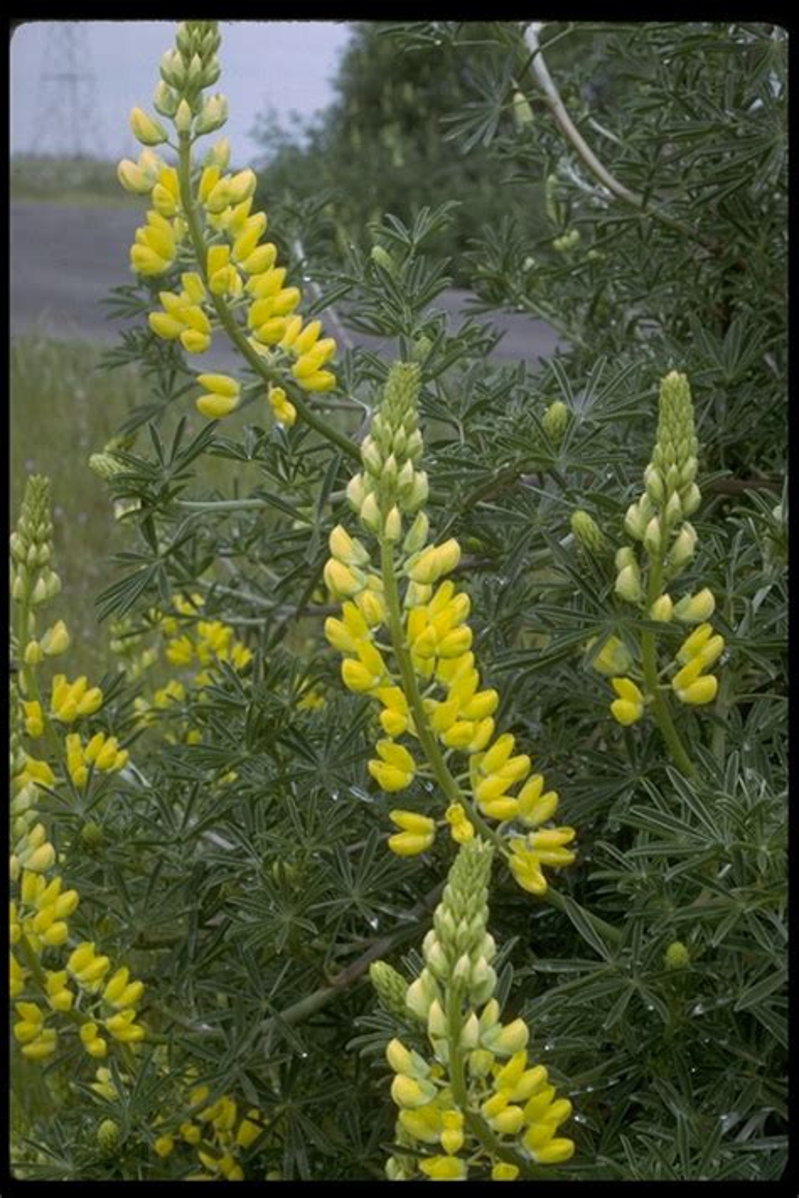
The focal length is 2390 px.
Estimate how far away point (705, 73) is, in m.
1.428
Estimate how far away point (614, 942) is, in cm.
107.4
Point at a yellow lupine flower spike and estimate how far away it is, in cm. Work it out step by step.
Position in the image: (425, 654)
Edges: (314, 331), (526, 887)
Size in pixels = sqrt((526 - 314)^2 + (887 - 331)^2) = 595 px
True size ≈ 24.0 cm
Depth = focal length * true size / size in pixels = 2390 * 24.0 / 595 = 96.4 cm
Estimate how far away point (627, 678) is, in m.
1.074
